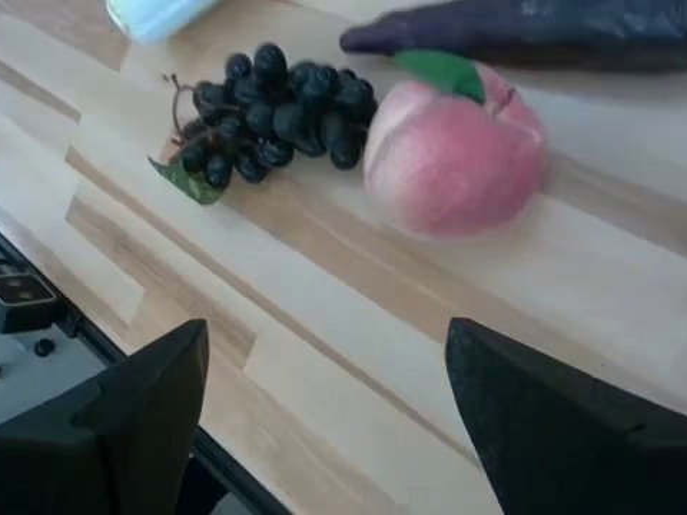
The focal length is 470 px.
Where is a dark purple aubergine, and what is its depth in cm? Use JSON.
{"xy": [641, 36], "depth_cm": 17.9}
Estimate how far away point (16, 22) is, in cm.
43.9
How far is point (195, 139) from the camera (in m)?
0.284
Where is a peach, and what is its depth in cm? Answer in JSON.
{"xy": [457, 150], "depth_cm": 18.3}
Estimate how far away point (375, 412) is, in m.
0.264
